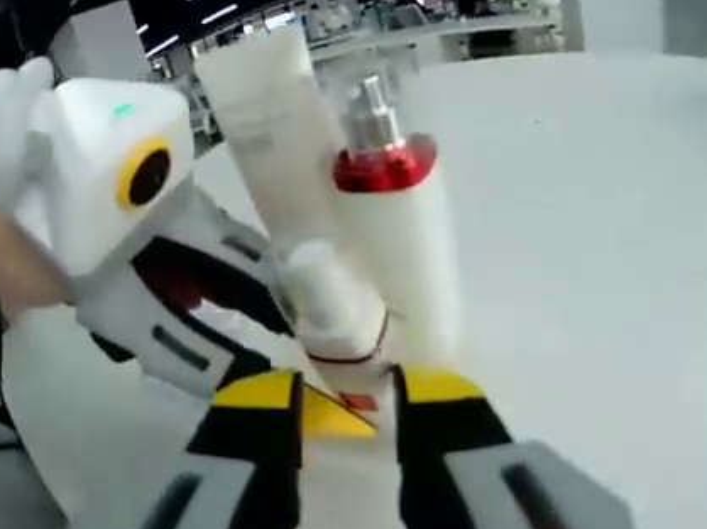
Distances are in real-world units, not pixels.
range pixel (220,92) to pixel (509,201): 26 centimeters
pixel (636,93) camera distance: 41 centimeters
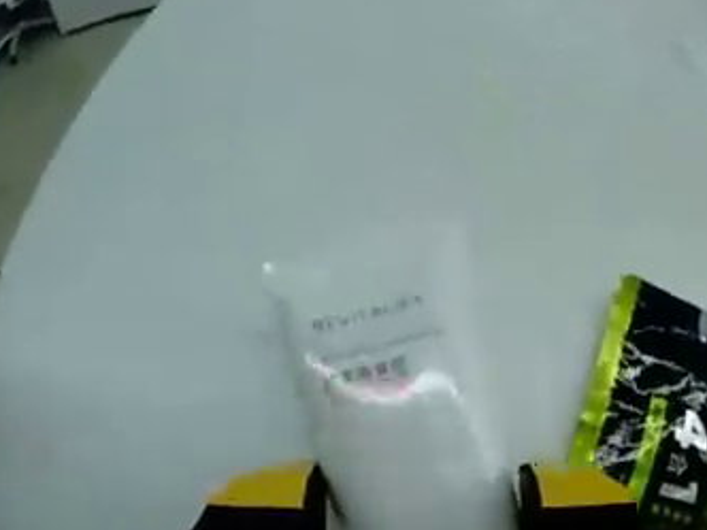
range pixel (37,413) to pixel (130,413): 5 centimeters
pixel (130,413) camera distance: 15 centimeters
